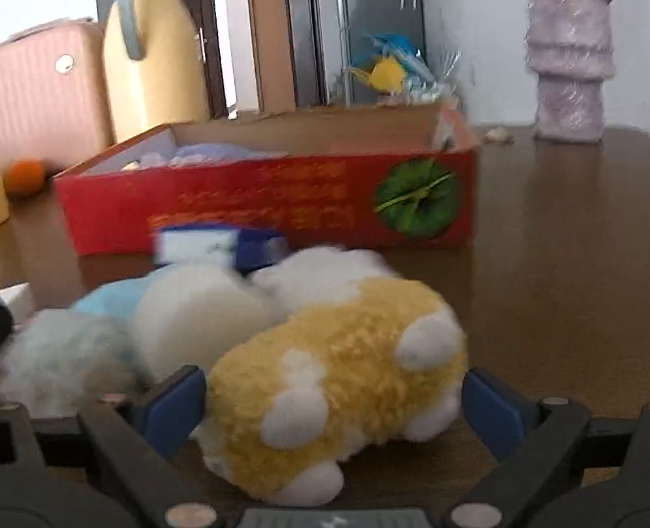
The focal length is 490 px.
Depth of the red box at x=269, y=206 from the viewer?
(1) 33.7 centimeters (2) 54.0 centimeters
1
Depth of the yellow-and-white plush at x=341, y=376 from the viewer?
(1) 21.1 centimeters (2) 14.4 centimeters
2
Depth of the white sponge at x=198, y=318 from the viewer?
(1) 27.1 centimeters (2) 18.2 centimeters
2
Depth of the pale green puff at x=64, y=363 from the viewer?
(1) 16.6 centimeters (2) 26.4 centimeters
1
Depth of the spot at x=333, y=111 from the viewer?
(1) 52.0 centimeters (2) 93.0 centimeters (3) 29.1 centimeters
1
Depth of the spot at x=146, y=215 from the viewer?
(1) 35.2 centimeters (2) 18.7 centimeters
1
